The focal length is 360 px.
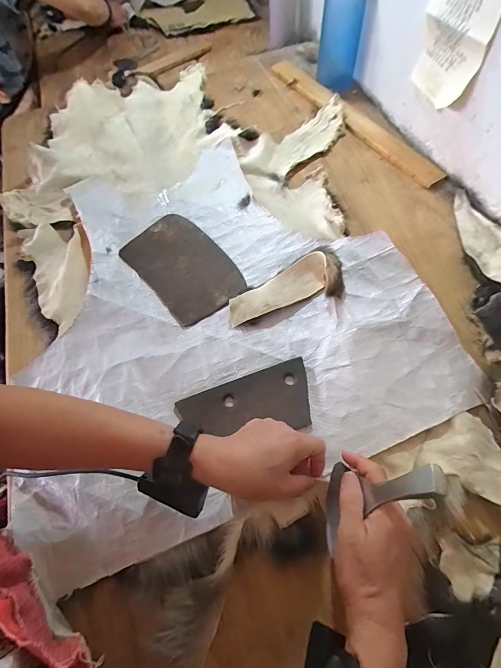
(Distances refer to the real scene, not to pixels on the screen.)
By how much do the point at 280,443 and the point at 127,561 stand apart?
0.685 feet

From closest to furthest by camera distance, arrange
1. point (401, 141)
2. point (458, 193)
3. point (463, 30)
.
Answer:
point (463, 30) → point (458, 193) → point (401, 141)

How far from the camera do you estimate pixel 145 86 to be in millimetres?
781

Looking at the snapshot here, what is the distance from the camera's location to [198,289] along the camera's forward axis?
1.807ft

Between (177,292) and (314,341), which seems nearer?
(314,341)

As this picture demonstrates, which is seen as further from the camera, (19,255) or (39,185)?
(39,185)

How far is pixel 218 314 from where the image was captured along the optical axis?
0.529 meters

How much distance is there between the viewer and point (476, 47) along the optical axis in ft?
1.657

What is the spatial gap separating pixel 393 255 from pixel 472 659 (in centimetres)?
46.6

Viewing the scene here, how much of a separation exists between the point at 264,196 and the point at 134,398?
407 mm

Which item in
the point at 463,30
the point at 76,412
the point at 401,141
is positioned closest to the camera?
the point at 76,412

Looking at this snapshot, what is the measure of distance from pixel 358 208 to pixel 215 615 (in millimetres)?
607

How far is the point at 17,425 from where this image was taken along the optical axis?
31.2 cm

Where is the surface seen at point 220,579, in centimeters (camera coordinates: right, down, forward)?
(-3.0, 24.8, 36.0)

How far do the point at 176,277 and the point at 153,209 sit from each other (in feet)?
0.499

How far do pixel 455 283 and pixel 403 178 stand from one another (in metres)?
0.234

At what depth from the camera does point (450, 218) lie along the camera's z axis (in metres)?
0.607

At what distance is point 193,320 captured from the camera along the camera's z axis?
1.737 ft

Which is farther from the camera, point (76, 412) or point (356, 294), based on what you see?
point (356, 294)

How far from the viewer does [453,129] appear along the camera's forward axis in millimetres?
600

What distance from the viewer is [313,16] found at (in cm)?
94.8

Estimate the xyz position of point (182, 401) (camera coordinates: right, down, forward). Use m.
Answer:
(-0.089, 0.088, 0.464)

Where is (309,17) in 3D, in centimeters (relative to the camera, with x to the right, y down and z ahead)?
(15.7, -84.1, 95.0)
